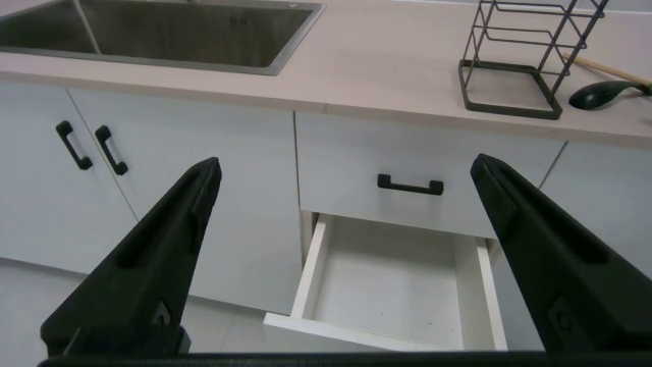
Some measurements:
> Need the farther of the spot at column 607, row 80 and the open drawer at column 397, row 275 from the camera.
The open drawer at column 397, row 275
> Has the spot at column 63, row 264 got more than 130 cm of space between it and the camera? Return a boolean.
False
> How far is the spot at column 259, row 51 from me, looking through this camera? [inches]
34.6 in
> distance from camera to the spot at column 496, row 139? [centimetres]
46.3 cm
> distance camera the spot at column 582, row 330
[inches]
2.9 in
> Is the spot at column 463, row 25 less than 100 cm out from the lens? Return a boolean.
True
